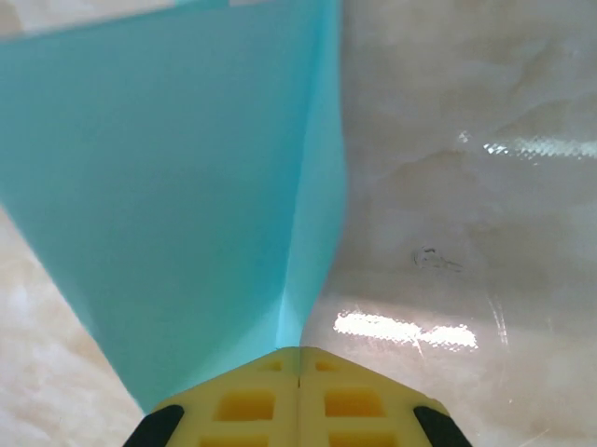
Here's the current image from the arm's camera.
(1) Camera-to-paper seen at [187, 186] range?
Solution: 11.8 centimetres.
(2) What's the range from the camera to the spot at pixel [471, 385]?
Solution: Roughly 11.1 centimetres from the viewpoint.
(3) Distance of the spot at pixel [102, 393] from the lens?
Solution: Roughly 15.0 centimetres.
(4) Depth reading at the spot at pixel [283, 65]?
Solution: Somewhere near 10.0 centimetres.
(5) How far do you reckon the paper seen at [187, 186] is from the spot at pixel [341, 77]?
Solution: I'd say 5.8 centimetres.
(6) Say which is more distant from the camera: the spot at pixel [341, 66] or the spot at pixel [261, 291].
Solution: The spot at pixel [261, 291], by depth.
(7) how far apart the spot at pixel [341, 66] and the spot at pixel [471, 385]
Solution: Best guess: 10.1 centimetres.
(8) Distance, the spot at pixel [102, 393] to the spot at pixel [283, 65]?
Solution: Roughly 14.6 centimetres in a straight line.
